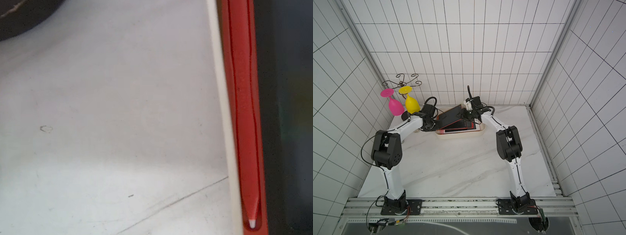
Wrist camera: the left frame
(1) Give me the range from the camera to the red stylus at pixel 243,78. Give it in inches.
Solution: 4 in
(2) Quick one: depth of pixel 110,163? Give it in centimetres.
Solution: 16 cm
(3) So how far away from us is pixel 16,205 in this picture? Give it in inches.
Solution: 7 in
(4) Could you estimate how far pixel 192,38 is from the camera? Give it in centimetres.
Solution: 15 cm
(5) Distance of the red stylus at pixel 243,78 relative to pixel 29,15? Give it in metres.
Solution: 0.11 m
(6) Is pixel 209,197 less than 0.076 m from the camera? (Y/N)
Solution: N
